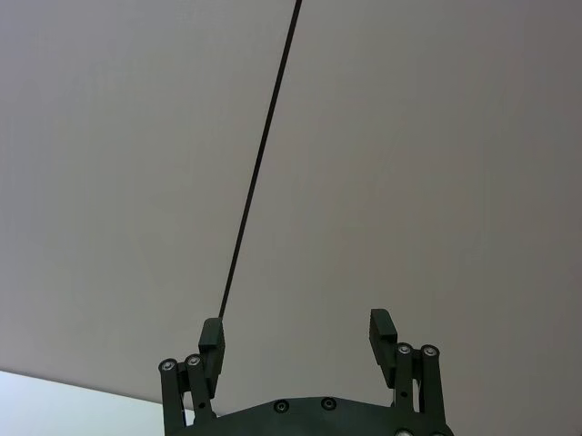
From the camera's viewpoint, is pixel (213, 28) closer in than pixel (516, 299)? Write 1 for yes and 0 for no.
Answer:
1
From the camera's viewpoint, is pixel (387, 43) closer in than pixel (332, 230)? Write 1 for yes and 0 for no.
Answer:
1
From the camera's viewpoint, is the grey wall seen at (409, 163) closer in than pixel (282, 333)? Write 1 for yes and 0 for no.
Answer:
1
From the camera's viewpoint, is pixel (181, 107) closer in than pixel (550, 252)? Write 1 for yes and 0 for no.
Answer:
1
